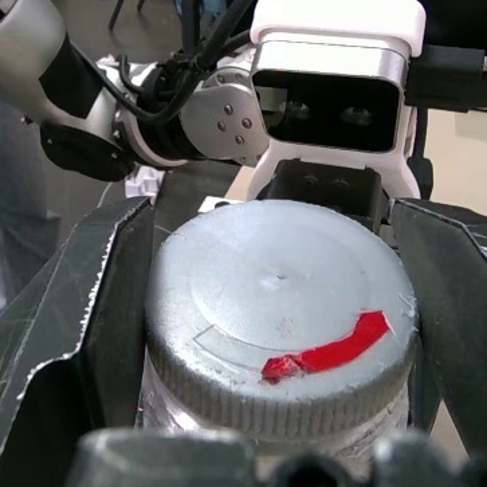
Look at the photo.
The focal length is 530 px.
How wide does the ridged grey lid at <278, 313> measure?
Around 4.1 cm
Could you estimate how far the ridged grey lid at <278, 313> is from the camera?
Around 8.0 cm
